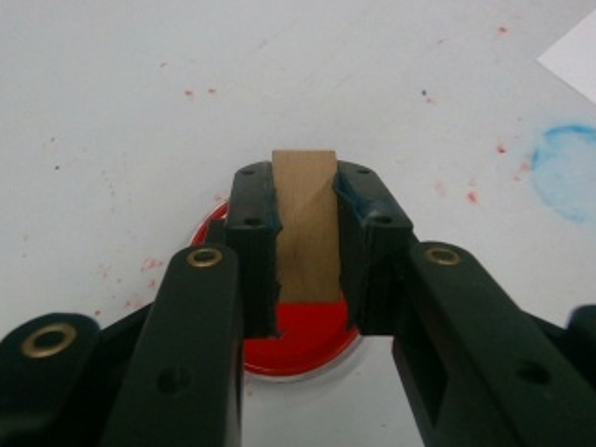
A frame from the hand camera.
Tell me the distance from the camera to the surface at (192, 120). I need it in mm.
199 mm
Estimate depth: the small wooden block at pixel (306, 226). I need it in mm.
104 mm
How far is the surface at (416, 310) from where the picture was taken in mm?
76 mm
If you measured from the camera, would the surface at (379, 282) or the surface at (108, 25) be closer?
the surface at (379, 282)
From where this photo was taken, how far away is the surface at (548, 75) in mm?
206 mm
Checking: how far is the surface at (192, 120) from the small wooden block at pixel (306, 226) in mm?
121 mm
